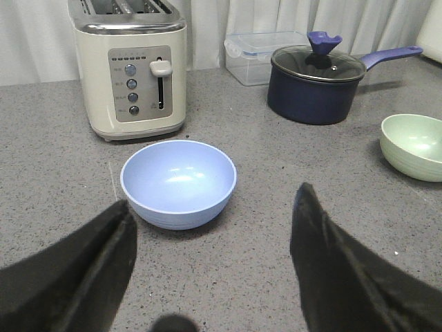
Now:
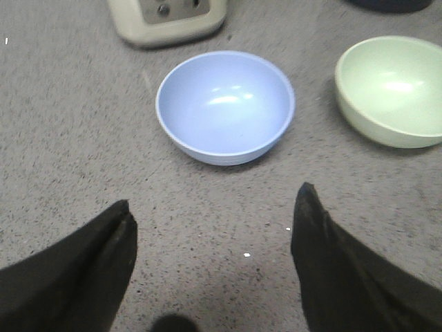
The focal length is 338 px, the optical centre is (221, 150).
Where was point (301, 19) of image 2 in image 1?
[245, 125]
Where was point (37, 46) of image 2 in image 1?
[16, 139]
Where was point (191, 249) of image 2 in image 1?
[141, 307]
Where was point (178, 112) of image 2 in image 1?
[138, 187]
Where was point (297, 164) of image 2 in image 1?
[242, 232]
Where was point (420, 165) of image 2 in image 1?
hidden
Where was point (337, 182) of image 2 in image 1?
[276, 247]
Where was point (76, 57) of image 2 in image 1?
[50, 148]
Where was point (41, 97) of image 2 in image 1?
[12, 178]
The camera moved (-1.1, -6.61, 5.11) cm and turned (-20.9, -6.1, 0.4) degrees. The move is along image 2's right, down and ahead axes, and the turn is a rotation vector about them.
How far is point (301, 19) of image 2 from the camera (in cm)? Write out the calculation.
Same point in image 1: (245, 125)
Lens distortion: small
Corrected for the turn = (245, 125) rotated by (20.9, 6.1, -0.4) degrees = (286, -10)
Parallax in y = -10 - 19 = -29 px
Pixels from centre = -10 - 150 = -160 px
Depth = (focal length * move down - pixels from centre * move ahead) / parallax = (338 * (-6.61) - (-160) * 5.11) / (-29) = (-2234.18 - (-817.6)) / (-29) = -1416.58 / (-29) = 48.8 cm
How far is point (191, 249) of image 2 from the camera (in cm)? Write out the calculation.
Same point in image 1: (141, 307)
Lens distortion: small
Corrected for the turn = (141, 307) rotated by (20.9, 6.1, -0.4) degrees = (185, 173)
Parallax in y = 173 - 249 = -76 px
Pixels from centre = 173 - 150 = 23 px
Depth = (focal length * move down - pixels from centre * move ahead) / parallax = (338 * (-6.61) - 23 * 5.11) / (-76) = (-2234.18 - 117.53) / (-76) = -2351.71 / (-76) = 30.9 cm
